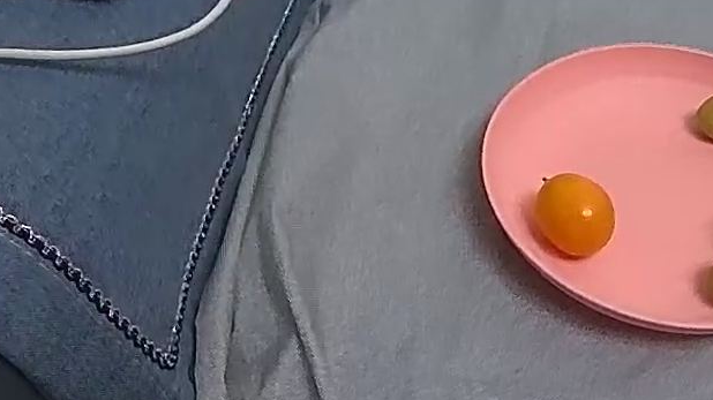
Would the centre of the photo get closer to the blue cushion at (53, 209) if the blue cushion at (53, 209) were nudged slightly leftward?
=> No
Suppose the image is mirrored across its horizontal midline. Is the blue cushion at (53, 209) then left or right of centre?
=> Left
